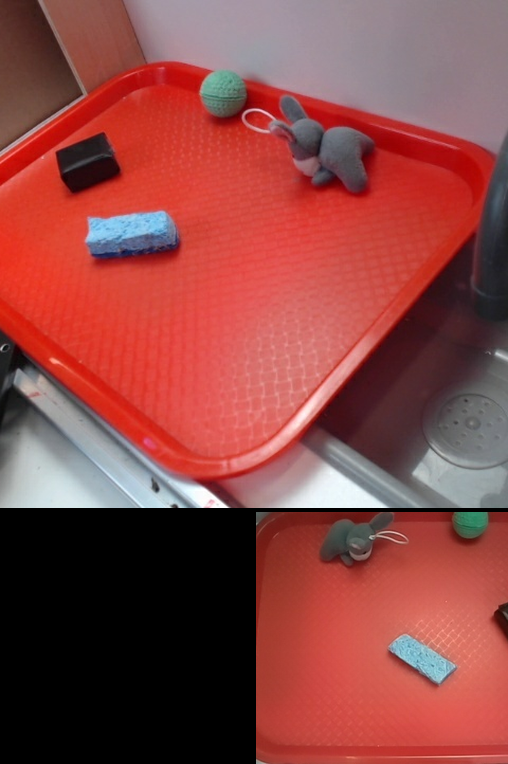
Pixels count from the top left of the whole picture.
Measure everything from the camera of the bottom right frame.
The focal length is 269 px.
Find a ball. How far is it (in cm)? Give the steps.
Location: (470, 518)
Opposite edges: (453, 519), (488, 519)
Size in the image = 488 - 453 = 35 px
Actual size ≈ 4.1 cm
Distance from the camera = focal length * actual size / size in the image = 269 * 4.1 / 35 = 31.5 cm
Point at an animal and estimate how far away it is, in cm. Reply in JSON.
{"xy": [356, 538], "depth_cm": 28.4}
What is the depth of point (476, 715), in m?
0.29
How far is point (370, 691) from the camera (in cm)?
29.5
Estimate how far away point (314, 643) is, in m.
0.30
